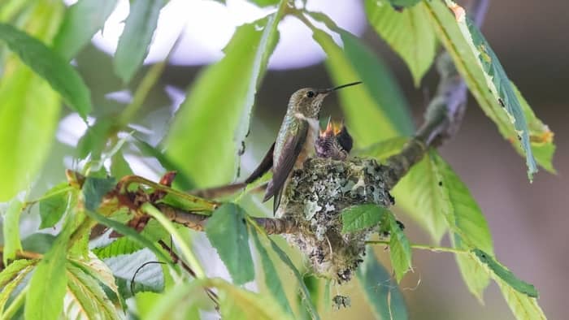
Hey, which is nearer the camera, the surface at (144, 36) or the surface at (200, 144)?
=> the surface at (144, 36)
Hey, which is nearer the camera, the adult hummingbird at pixel (293, 140) or the leaf stem at pixel (426, 248)?
=> the leaf stem
Along the viewing direction, how far away is the lichen-covered nest at pixel (326, 208)? Round it.
=> Close to 0.49 m.
Camera distance of the leaf with hole at pixel (224, 102)? Round it.
=> It's roughly 0.53 m from the lens.
What distance is the surface at (200, 123) from the camera at? Round it.
=> Its depth is about 0.53 m.
From where this photo was taken, how far away is the surface at (212, 140)? Round it.
=> Maybe 0.54 m.
Please estimate how far the leaf stem at pixel (426, 248) lies from the lichen-covered nest at pixel (326, 208). Round it.
=> My estimate is 0.08 m.
